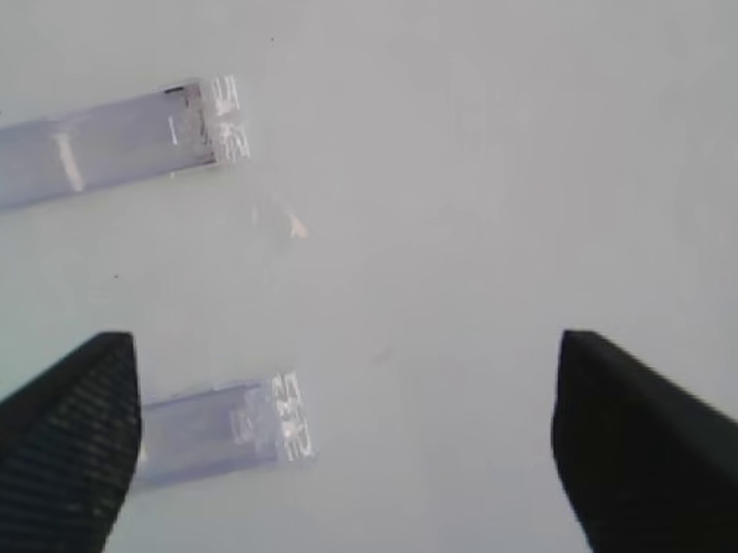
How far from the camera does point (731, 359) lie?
0.297m

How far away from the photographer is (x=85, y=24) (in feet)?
0.956

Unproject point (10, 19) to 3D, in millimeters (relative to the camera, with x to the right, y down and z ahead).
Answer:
(-150, -108, 292)

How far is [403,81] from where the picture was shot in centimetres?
29.2

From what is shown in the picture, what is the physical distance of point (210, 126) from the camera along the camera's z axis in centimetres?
29.3

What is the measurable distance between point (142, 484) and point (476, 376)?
0.475 feet

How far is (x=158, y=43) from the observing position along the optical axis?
0.956 ft

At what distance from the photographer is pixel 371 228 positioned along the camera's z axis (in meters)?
0.295

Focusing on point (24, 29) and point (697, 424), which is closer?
point (697, 424)

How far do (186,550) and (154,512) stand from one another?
0.020 metres

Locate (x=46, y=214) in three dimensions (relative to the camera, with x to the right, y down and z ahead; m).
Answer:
(-0.135, -0.026, 0.296)

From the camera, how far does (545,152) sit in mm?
293

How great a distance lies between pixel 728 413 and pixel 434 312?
4.89 inches

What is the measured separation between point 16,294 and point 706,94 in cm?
29.5

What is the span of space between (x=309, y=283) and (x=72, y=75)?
0.132 meters

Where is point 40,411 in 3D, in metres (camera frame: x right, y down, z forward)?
(-0.041, 0.017, 0.090)

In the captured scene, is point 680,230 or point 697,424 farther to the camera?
point 680,230

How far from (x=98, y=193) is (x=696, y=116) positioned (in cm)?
24.7

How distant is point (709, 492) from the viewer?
0.255ft

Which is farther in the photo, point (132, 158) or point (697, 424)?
point (132, 158)

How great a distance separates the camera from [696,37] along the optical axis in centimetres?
28.9
